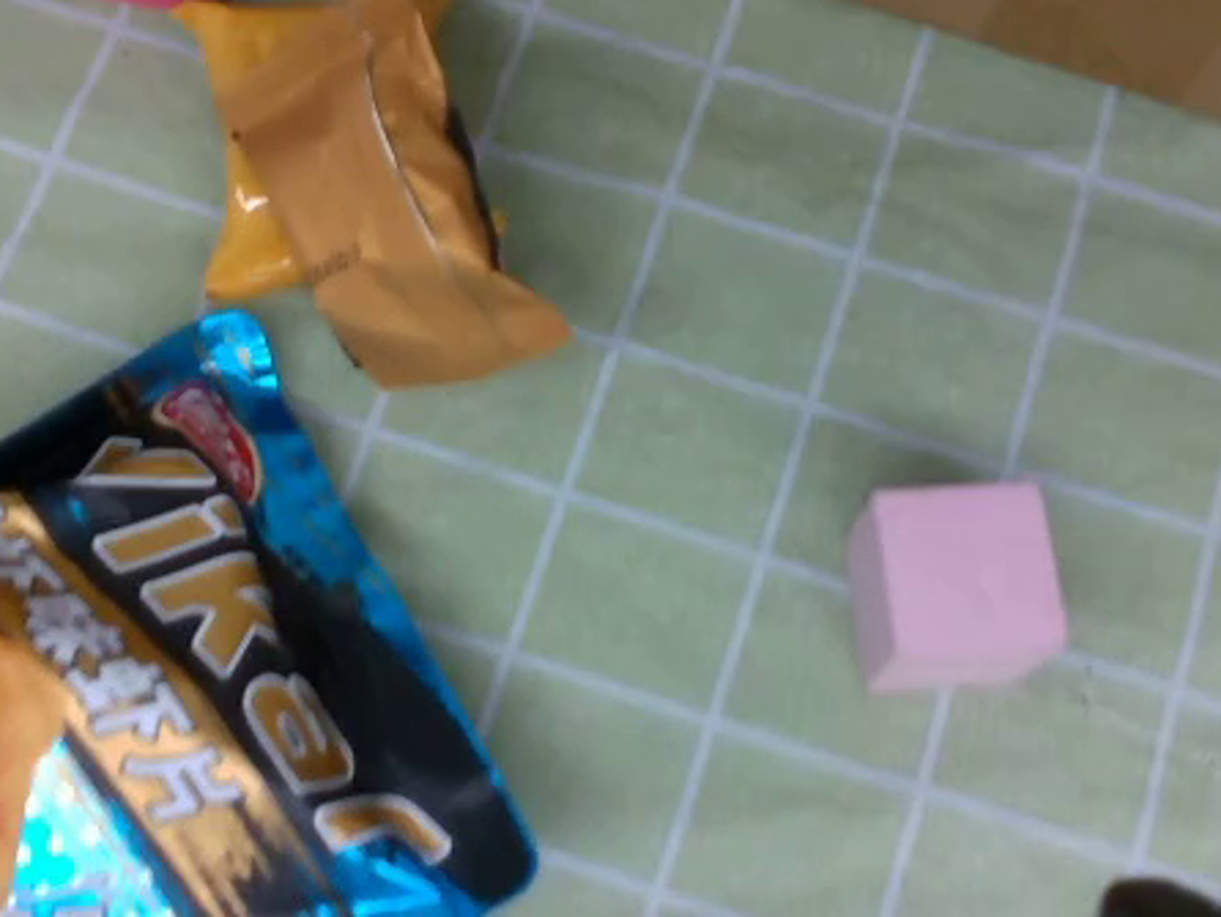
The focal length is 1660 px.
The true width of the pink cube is 4.7 centimetres.
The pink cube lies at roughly 35.2 centimetres from the camera.
